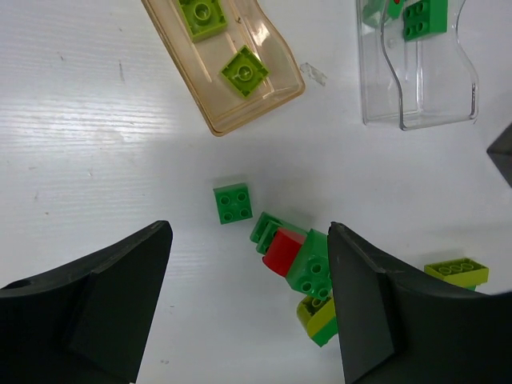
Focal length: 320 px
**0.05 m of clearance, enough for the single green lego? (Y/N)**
Y

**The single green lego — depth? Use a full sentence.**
The distance from the camera to the single green lego is 0.294 m.

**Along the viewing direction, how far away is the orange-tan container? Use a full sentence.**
Seen from the camera, the orange-tan container lies at a depth of 0.296 m.

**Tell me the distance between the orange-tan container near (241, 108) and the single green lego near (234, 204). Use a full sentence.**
The distance from the orange-tan container to the single green lego is 0.090 m.

